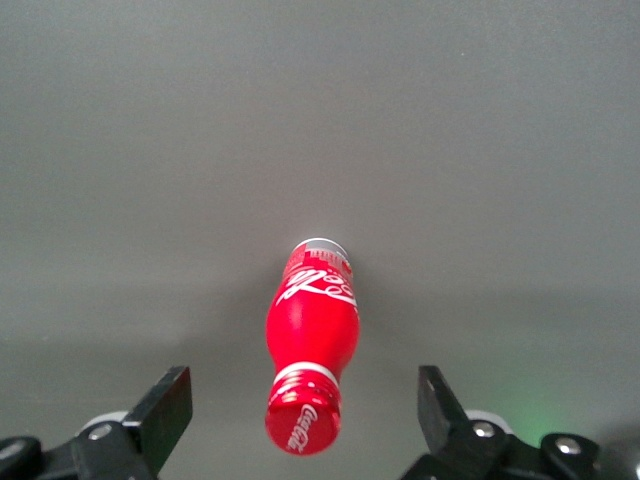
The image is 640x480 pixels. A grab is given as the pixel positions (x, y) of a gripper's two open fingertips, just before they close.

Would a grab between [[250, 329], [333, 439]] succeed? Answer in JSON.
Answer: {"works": true}

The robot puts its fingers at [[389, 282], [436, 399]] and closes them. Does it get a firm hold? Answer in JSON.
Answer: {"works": false, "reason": "misses"}

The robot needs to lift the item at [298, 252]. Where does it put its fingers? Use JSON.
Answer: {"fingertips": [[241, 354], [373, 375]]}

